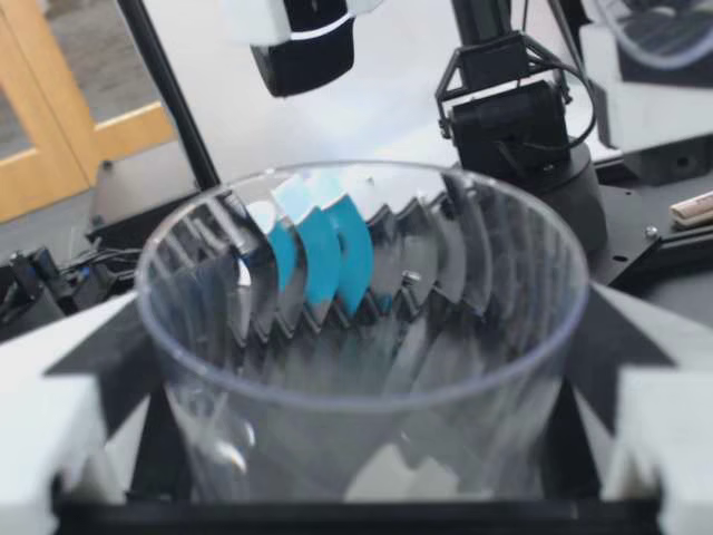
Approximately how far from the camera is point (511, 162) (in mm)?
563

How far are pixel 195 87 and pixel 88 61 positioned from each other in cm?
407.1

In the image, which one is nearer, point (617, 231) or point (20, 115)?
point (617, 231)

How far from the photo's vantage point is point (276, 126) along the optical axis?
2.760 feet

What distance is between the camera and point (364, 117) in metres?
0.889

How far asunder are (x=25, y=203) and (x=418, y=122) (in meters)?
3.328

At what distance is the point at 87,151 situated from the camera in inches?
145.49

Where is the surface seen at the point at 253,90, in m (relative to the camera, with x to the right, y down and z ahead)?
(-0.113, -0.213, 0.808)

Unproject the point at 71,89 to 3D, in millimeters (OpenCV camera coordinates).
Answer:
(-1412, -945, 3557)

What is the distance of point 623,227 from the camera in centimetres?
62.3

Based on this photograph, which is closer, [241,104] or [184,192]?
[241,104]

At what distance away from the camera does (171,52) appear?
2.424 feet

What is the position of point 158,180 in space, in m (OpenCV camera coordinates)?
(-0.704, -0.355, 2.572)

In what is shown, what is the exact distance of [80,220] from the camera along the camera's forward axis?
3.271 metres

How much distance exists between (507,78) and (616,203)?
0.624 feet

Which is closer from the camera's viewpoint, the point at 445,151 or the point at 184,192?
the point at 445,151

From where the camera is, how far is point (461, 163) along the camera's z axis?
0.576m

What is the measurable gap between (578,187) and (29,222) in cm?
345.4

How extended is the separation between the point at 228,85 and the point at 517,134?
36.6 centimetres

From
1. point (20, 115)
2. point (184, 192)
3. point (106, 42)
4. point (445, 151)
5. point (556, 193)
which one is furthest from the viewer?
point (106, 42)

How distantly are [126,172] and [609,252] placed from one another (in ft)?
8.167

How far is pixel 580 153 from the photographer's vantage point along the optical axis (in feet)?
1.926

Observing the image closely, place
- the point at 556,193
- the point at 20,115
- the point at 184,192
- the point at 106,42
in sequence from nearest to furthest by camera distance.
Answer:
the point at 556,193 < the point at 184,192 < the point at 20,115 < the point at 106,42
